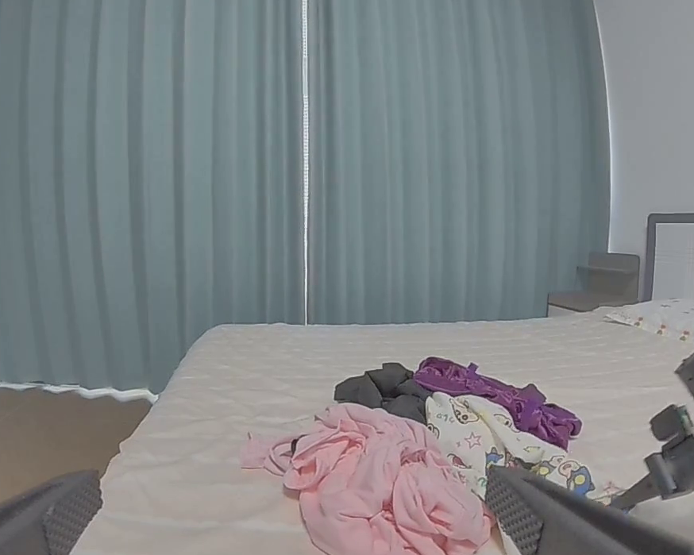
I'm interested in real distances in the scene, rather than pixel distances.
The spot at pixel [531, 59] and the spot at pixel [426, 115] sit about 0.69 m from each other.
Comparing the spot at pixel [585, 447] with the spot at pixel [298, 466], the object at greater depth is the spot at pixel [585, 447].
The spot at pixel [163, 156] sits 1.59 m from the camera.
